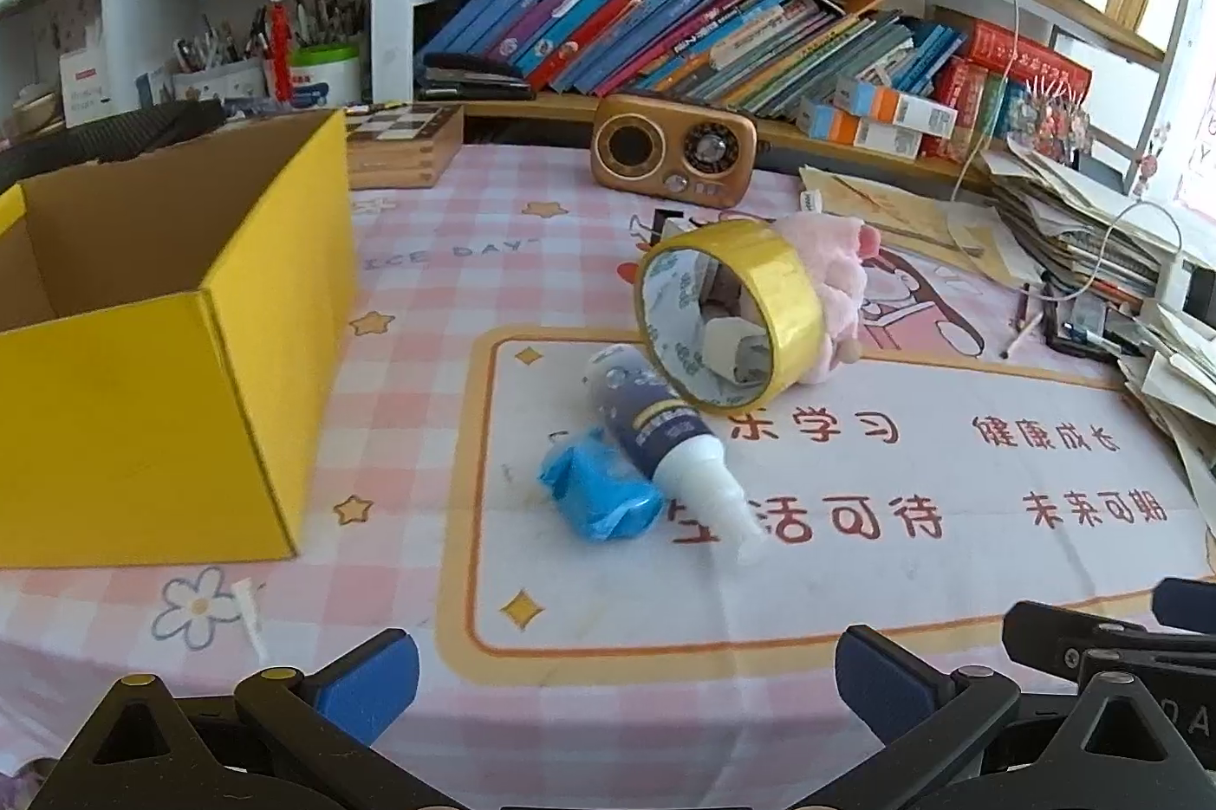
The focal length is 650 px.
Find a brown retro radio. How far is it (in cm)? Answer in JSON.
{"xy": [676, 152], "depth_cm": 48.0}
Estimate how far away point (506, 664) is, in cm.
20.7
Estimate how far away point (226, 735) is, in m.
0.079
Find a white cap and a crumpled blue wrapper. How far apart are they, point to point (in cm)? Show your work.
White cap: pixel (699, 474), depth ≈ 24.6 cm
Crumpled blue wrapper: pixel (598, 490), depth ≈ 23.6 cm
Difference in the image plane ≈ 3.8 cm
Depth difference = 24.6 − 23.6 = 1.0 cm
Straight-line distance = √(difference in the image plane² + depth difference²) = √(3.8² + 1.0²) = 3.9 cm
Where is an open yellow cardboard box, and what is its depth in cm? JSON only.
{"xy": [134, 417], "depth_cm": 15.8}
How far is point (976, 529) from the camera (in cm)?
27.8
